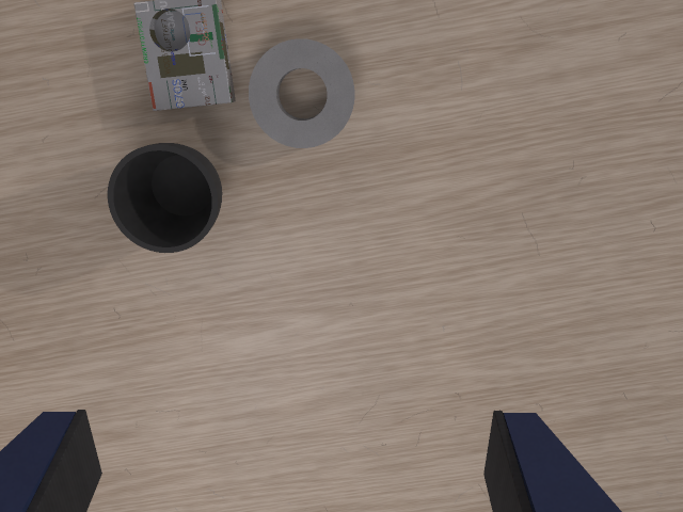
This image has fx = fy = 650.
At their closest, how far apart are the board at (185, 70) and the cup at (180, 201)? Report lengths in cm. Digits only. 2.1
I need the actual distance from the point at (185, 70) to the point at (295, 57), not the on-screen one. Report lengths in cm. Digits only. 6.9
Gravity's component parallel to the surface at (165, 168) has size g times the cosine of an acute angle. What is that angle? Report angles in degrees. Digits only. 89
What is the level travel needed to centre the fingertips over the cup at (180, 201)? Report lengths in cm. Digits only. 9.7
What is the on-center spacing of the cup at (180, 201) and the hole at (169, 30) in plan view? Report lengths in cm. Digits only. 9.9
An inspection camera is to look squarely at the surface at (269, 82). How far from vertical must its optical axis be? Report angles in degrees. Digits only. 0
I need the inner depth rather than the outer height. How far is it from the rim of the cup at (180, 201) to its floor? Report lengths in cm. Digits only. 5.1
